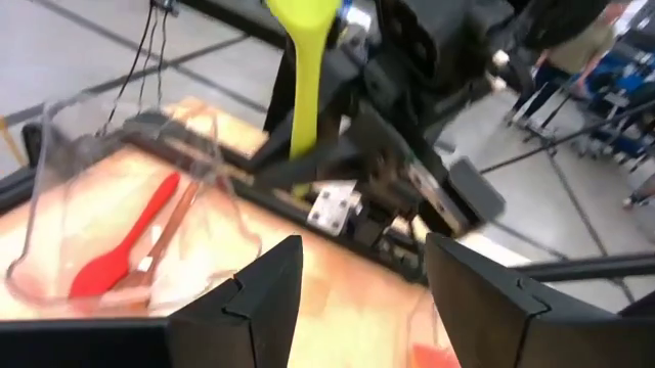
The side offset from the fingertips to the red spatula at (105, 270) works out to 23 centimeters to the left.
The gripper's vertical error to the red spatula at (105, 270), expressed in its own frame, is 13 centimeters down.
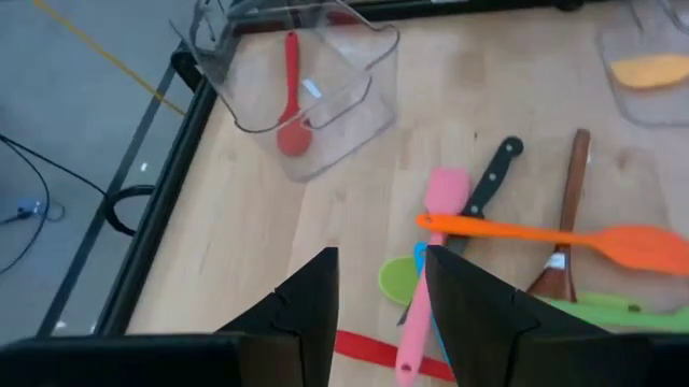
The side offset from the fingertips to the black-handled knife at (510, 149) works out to 14 centimeters to the right.
